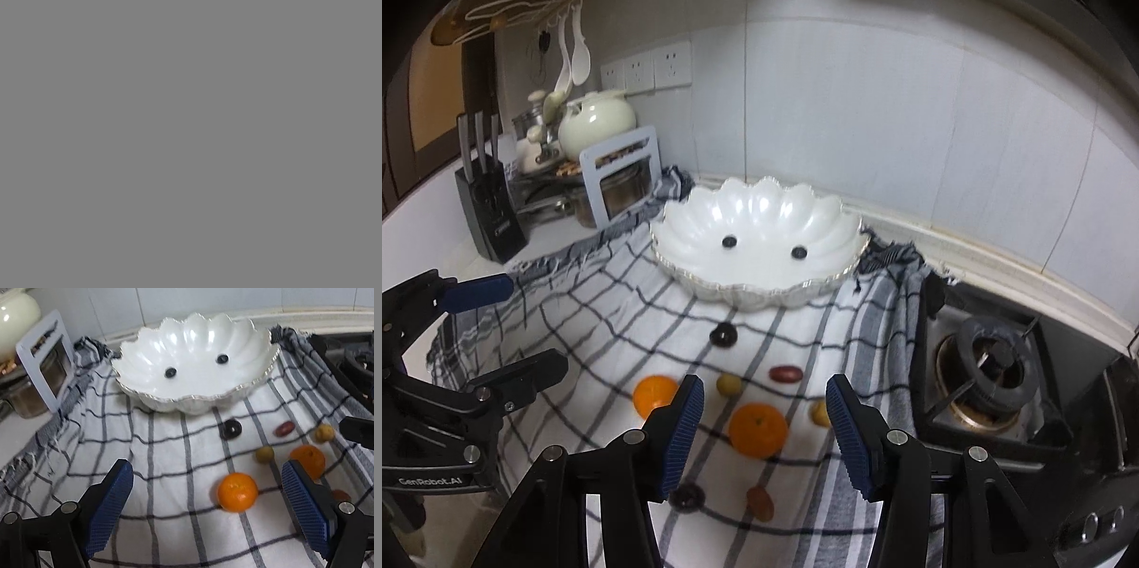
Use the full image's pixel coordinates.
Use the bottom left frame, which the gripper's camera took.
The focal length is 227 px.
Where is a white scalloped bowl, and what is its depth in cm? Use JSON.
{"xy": [198, 367], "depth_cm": 43.3}
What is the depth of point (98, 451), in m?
0.310
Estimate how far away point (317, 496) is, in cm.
8.0
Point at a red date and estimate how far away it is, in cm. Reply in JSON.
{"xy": [285, 427], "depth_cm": 29.9}
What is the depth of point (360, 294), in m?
0.506
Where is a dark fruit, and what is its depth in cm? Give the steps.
Position in the image: (231, 429)
Endpoints: (219, 434), (240, 424)
Apparent size = sqrt((240 - 219)^2 + (434 - 424)^2) = 23 px
Physical size ≈ 3.1 cm
Depth = focal length * physical size / apparent size = 227 * 3.1 / 23 = 30.6 cm
